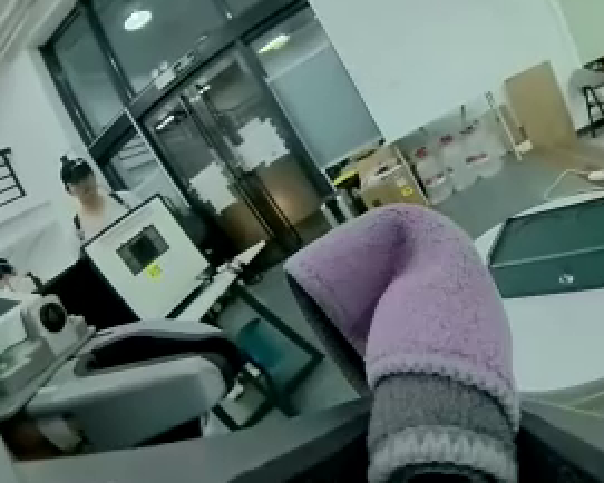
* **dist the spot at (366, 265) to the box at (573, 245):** 39 centimeters.
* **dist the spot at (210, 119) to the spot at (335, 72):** 156 centimeters.
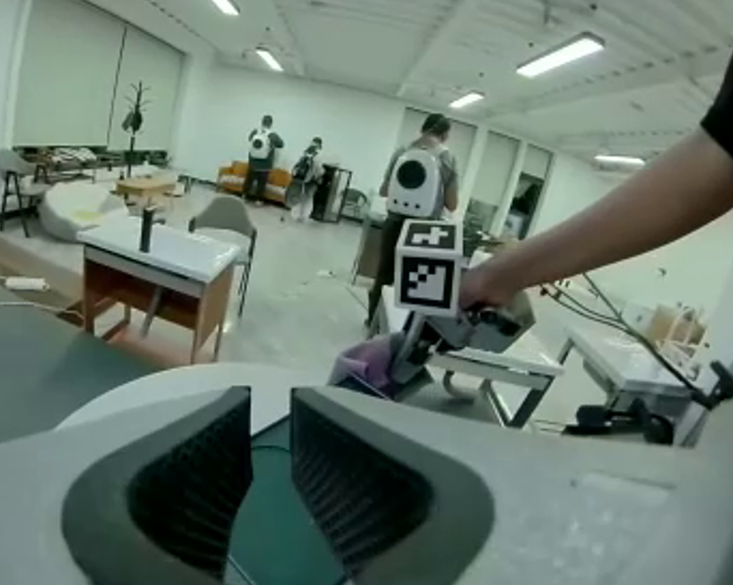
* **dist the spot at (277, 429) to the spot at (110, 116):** 473 centimeters.
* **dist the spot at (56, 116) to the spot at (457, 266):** 415 centimeters.
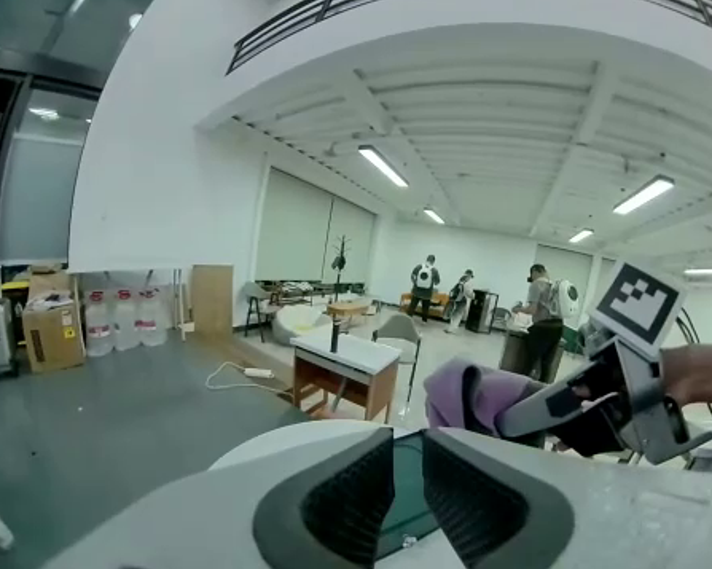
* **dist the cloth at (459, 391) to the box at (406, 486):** 19 centimeters.
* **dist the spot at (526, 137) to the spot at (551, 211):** 190 centimeters.
